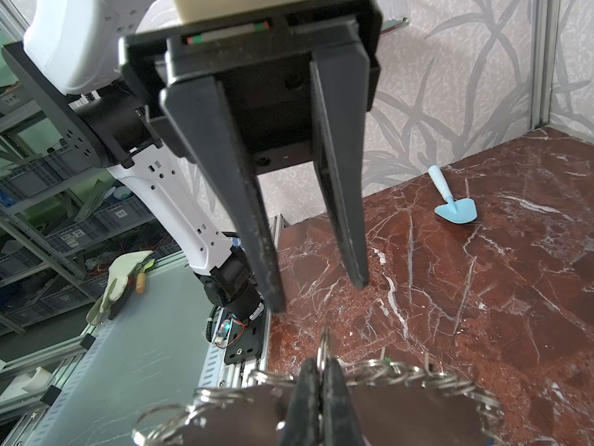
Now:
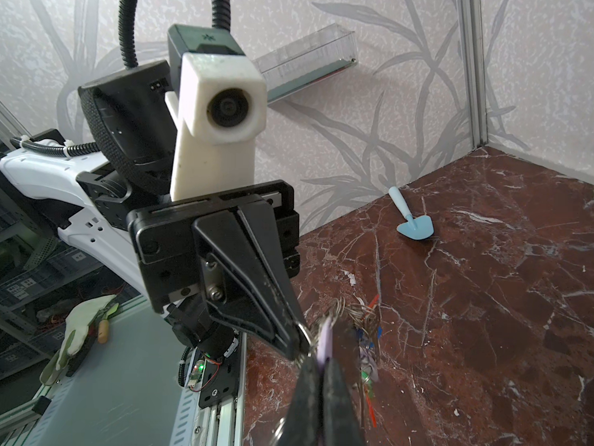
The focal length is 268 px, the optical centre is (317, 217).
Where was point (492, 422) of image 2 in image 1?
[529, 422]
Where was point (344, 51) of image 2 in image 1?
[395, 9]
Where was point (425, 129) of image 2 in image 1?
[476, 104]
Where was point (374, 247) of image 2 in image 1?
[408, 227]
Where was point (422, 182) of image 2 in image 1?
[467, 163]
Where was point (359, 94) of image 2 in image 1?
[406, 61]
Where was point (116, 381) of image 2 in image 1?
[150, 329]
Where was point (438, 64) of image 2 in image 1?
[501, 29]
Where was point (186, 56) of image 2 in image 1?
moved
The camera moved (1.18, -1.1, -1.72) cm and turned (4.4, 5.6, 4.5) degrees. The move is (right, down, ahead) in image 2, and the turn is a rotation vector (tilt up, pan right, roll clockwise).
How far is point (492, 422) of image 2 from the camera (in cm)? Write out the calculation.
Match in image 1: (529, 422)
Lens distortion: small, but non-square pixels can throw off triangulation
Depth by eye: about 30.0 cm
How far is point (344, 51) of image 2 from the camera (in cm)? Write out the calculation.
Match in image 1: (395, 9)
Lens distortion: small, but non-square pixels can throw off triangulation
Depth by eye: about 54.0 cm
